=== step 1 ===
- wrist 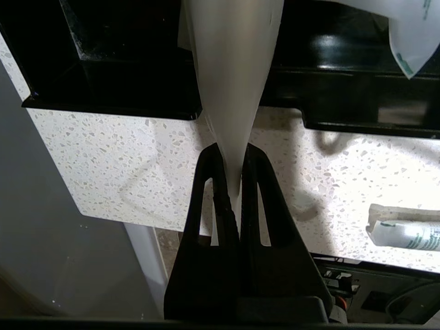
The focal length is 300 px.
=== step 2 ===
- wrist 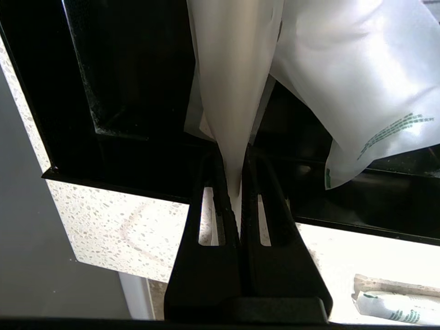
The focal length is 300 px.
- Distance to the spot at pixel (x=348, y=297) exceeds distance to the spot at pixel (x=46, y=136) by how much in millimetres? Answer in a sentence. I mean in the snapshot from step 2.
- The front-to-back separation from the spot at pixel (x=46, y=136) back to the spot at pixel (x=348, y=297) is 102 mm.
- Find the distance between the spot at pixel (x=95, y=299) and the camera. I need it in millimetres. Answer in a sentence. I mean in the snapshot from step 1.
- Judging by eye, the spot at pixel (x=95, y=299) is 1127 mm from the camera.
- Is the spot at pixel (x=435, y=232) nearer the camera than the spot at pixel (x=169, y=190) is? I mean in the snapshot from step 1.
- Yes
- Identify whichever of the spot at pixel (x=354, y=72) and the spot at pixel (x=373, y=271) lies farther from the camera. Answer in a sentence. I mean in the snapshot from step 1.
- Of the spot at pixel (x=354, y=72) and the spot at pixel (x=373, y=271), the more remote from the camera is the spot at pixel (x=373, y=271).
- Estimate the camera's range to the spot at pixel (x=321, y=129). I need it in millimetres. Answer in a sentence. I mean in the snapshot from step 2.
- From where the picture was taken, the spot at pixel (x=321, y=129) is about 150 mm away.
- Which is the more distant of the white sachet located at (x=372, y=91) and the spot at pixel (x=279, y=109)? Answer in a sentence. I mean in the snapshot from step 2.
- Seen from the camera, of the white sachet located at (x=372, y=91) and the spot at pixel (x=279, y=109) the further one is the spot at pixel (x=279, y=109).
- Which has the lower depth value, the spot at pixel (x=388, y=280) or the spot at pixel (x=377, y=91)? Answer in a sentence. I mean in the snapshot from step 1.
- The nearer to the camera, of the spot at pixel (x=388, y=280) and the spot at pixel (x=377, y=91), is the spot at pixel (x=377, y=91).
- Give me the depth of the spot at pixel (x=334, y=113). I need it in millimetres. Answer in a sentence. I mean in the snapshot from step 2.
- The spot at pixel (x=334, y=113) appears at a camera distance of 114 mm.
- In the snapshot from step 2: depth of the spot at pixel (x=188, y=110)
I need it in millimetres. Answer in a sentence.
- Looking through the camera, the spot at pixel (x=188, y=110) is about 157 mm away.
